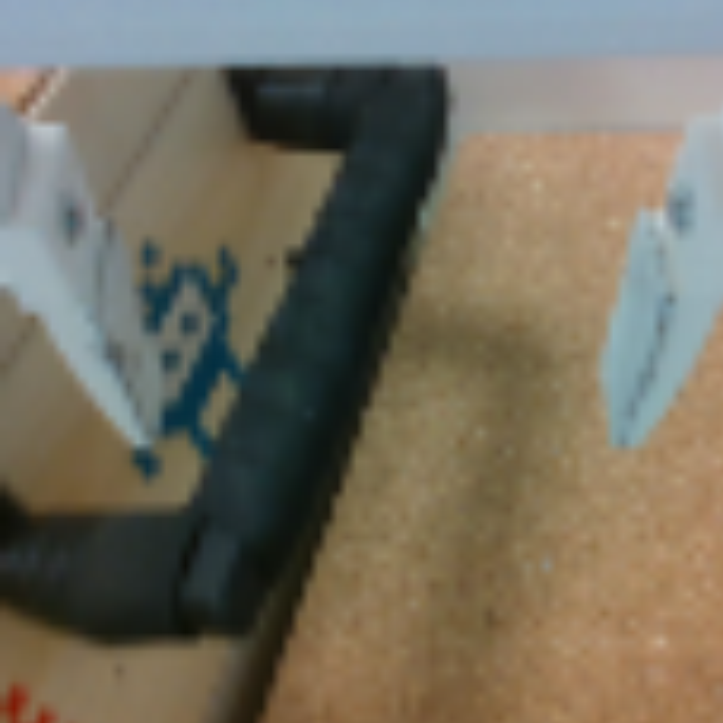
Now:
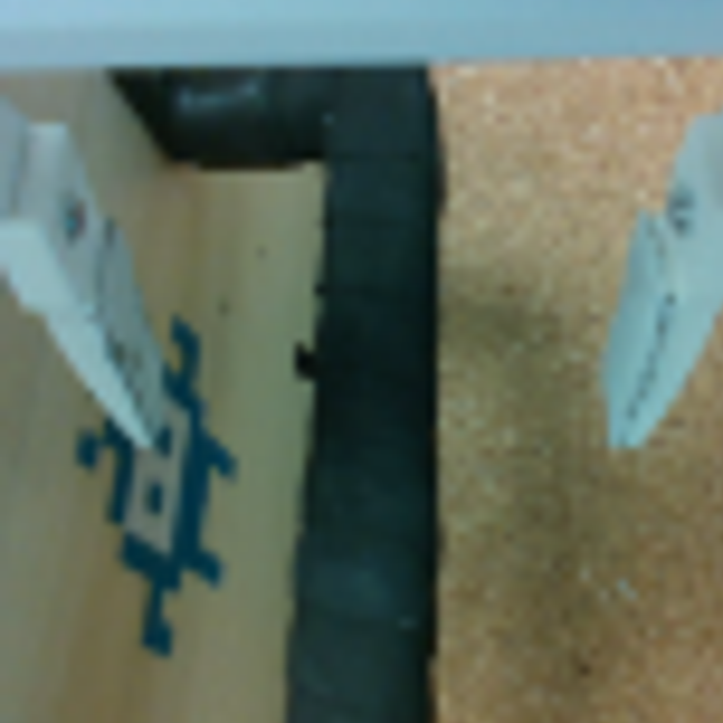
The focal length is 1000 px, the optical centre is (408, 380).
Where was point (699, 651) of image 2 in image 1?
[593, 623]
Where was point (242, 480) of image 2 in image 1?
hidden
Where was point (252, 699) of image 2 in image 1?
hidden
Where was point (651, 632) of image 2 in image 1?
[556, 602]
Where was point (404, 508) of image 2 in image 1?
[331, 347]
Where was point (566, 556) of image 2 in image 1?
[503, 533]
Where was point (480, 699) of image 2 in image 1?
[402, 629]
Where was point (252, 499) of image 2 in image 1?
hidden
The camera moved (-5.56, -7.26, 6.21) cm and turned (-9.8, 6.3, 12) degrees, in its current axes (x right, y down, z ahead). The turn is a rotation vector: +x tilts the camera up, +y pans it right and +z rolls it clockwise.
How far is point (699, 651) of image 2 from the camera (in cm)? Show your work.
In image 1: (593, 623)
Lens distortion: small
With the camera's turn undone = (593, 623) rotated by (9.8, -6.3, -12) degrees = (506, 416)
Parallax in y = 416 - 651 = -235 px
Pixels from centre = 416 - 380 = 36 px
Depth = (focal length * move down - pixels from centre * move ahead) / parallax = (1000 * (-7.26) - 36 * 6.21) / (-235) = (-7260 - 223.56) / (-235) = -7483.56 / (-235) = 31.8 cm
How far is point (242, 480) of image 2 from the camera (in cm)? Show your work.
In image 1: hidden, so can't triangulate
Depth: about 31.0 cm
